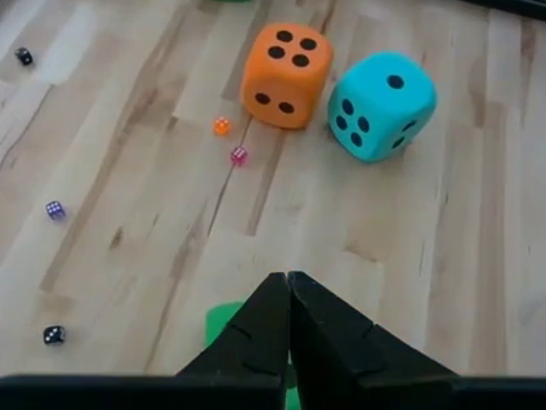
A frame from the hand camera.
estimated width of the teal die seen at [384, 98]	10.7 centimeters
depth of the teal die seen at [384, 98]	40.1 centimeters
